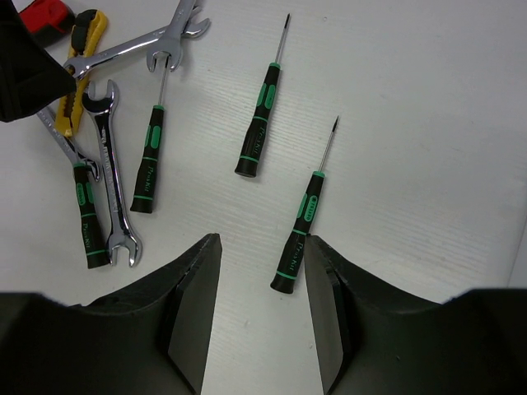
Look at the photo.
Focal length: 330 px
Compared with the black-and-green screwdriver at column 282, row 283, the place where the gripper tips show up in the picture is higher.
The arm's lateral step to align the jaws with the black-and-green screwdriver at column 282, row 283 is 17 mm to the right.
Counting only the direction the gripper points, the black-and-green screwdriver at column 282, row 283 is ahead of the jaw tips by 31 mm.
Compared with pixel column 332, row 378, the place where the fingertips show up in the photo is higher.
